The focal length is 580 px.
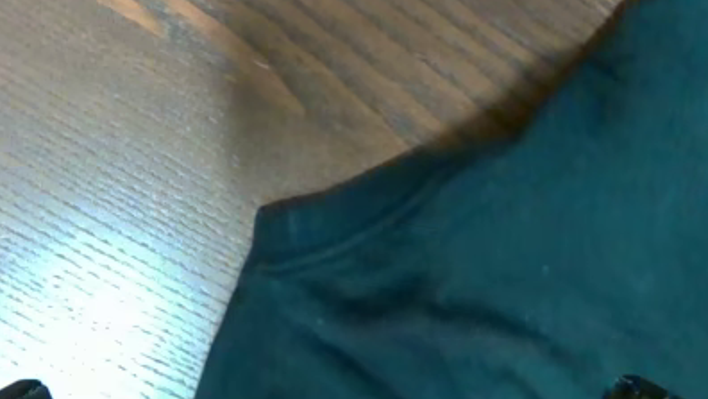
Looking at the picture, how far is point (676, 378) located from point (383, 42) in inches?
7.98

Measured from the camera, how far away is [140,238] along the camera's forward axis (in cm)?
21.9

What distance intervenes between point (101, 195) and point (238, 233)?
0.175 ft

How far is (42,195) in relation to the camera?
0.689 ft

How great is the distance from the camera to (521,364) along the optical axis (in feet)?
0.830

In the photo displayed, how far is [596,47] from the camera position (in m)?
0.246

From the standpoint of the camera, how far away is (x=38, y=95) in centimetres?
20.6

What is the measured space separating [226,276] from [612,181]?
0.167 metres

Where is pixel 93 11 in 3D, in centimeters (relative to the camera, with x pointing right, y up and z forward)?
(-9.5, 6.8, 20.7)

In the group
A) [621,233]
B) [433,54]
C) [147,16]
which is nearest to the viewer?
[147,16]

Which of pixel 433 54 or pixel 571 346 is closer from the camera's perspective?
pixel 433 54

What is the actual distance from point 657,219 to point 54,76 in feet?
0.831

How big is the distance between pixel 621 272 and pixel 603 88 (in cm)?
8.0

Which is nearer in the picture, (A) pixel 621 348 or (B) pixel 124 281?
(B) pixel 124 281

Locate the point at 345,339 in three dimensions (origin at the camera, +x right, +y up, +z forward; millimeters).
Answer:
(-4, -57, 236)

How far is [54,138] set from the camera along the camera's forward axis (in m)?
0.209

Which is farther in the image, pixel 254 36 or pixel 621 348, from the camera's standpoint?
pixel 621 348

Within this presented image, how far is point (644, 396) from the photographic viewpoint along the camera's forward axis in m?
0.086

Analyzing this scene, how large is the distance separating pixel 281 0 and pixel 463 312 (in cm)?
14.5

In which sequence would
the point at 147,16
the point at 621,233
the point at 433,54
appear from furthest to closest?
the point at 621,233, the point at 433,54, the point at 147,16

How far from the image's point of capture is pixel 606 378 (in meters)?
0.263

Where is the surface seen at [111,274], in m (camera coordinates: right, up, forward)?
(-0.093, -0.029, 0.218)

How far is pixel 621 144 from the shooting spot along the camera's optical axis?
0.251 metres
